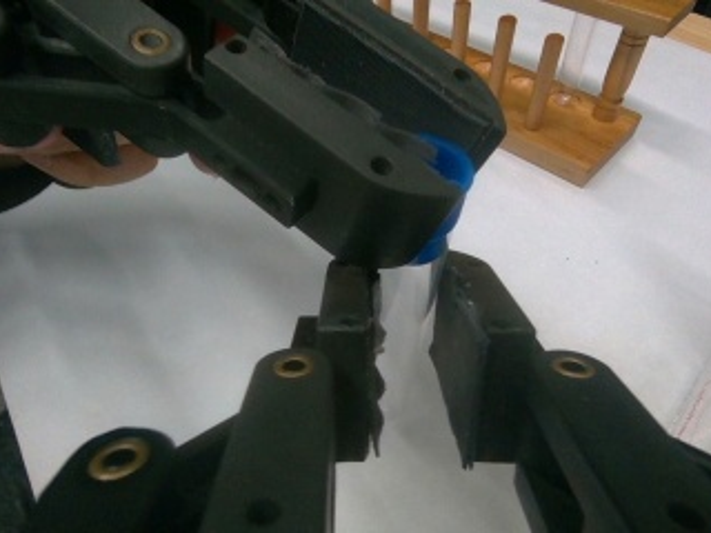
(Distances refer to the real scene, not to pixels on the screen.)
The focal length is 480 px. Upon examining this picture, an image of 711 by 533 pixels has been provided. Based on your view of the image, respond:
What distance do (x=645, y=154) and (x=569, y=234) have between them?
90 millimetres

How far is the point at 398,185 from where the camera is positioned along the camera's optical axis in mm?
66

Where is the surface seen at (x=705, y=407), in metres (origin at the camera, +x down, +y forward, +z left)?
(0.057, 0.194, -0.142)

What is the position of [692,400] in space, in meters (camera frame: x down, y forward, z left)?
(0.056, 0.200, -0.141)

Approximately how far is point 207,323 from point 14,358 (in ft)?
0.305

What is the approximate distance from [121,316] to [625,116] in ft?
1.023

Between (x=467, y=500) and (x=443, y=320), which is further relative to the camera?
(x=467, y=500)

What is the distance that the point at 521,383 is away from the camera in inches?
2.96

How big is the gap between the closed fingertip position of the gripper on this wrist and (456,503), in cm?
11.2

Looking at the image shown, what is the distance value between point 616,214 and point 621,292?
5.4 cm

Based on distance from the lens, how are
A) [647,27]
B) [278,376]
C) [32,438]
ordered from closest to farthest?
[278,376]
[32,438]
[647,27]

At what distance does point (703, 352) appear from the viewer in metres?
0.214

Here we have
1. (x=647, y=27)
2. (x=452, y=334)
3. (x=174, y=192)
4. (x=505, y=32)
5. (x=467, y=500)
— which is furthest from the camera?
(x=174, y=192)

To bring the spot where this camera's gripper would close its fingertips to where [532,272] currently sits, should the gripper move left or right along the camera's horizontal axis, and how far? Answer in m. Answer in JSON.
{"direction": "right", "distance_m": 0.081}

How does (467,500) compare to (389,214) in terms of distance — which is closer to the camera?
(389,214)

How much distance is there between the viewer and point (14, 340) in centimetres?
23.8

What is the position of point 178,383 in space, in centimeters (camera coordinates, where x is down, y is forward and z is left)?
(5.3, 21.8, 8.0)

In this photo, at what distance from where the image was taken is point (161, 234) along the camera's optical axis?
0.276 m

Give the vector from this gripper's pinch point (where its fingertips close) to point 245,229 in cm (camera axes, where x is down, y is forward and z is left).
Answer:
(-2.7, 16.3, 7.2)

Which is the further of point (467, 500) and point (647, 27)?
point (647, 27)

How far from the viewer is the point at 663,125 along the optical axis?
312 mm

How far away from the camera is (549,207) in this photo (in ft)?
0.895

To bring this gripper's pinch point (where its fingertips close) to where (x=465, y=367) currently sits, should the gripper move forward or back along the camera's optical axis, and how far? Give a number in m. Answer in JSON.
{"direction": "back", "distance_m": 0.032}

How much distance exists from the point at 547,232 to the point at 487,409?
20.7cm

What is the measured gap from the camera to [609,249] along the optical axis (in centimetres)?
25.2

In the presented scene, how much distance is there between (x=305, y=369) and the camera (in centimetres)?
6.5

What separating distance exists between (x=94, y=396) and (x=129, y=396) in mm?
17
